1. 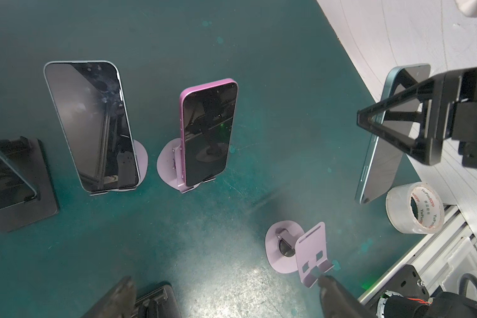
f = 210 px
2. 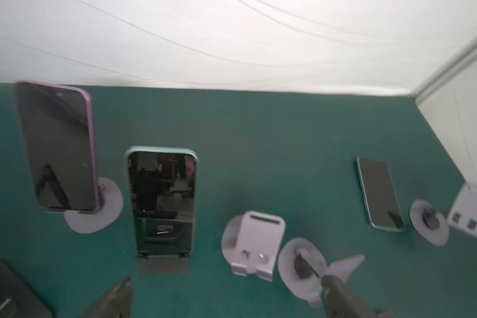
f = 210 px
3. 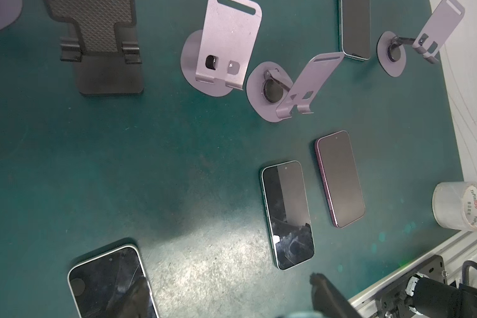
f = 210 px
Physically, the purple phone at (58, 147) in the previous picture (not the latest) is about 15cm in length.
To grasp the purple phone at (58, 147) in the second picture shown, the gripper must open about 8cm.
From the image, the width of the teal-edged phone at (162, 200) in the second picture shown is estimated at 7cm.
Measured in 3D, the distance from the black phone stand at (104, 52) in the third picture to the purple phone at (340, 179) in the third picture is 37cm.
